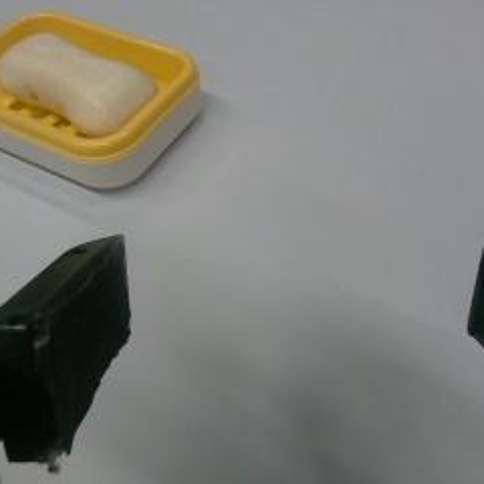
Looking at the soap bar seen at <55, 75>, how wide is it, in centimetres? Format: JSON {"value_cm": 3.7}
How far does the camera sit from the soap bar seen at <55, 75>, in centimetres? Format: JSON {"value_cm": 22.9}
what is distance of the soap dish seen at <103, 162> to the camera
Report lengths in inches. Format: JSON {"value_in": 8.3}
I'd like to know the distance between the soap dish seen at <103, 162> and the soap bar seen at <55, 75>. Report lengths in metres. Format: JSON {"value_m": 0.062}
